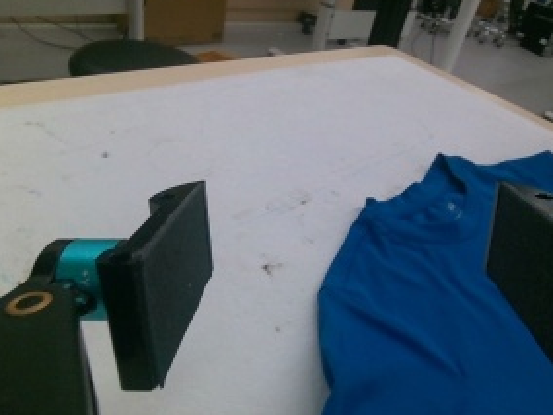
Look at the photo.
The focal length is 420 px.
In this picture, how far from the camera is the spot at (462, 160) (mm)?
387 millimetres
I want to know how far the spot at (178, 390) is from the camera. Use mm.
194 millimetres
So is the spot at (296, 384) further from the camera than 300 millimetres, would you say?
nope
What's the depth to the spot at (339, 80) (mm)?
535 millimetres
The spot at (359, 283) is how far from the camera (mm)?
259 millimetres
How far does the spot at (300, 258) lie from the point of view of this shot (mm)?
272 millimetres
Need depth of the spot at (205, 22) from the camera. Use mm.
2368 millimetres
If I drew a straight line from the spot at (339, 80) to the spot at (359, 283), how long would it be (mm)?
347 millimetres
